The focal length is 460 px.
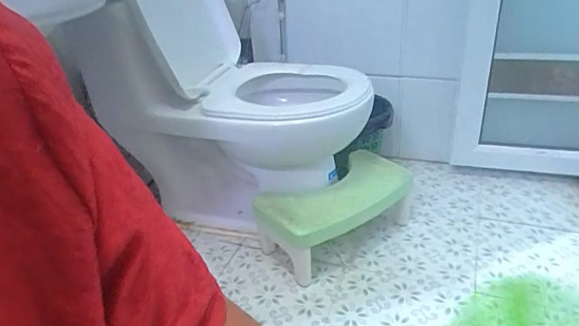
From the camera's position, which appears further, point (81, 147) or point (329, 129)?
point (329, 129)

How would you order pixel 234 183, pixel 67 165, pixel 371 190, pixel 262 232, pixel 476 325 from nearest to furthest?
pixel 67 165, pixel 476 325, pixel 371 190, pixel 262 232, pixel 234 183

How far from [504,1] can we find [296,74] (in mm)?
591

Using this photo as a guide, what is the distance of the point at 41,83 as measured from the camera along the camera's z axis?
20.8 centimetres

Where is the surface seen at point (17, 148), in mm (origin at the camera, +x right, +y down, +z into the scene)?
(-121, -6, 203)

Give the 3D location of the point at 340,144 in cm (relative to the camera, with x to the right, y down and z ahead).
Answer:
(12.1, -4.3, 107.3)

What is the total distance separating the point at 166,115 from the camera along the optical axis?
1.179 m

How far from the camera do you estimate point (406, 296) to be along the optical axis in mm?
1069

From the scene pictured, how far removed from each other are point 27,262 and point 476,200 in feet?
4.500

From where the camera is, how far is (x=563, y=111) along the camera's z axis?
4.187 ft

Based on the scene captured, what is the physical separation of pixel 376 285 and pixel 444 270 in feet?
0.584

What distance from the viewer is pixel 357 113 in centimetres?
103.8

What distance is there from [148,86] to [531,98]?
104.5 cm

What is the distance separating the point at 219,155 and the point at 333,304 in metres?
0.548

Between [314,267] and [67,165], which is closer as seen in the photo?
[67,165]

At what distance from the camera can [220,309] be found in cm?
32.2

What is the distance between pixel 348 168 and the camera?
1268mm

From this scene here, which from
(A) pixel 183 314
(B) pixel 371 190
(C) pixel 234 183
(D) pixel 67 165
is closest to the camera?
(D) pixel 67 165

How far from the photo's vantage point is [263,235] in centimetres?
128.2

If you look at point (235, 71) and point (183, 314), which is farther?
point (235, 71)

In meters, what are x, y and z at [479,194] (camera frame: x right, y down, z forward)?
(0.589, 0.098, 1.411)

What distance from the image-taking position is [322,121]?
3.435 feet
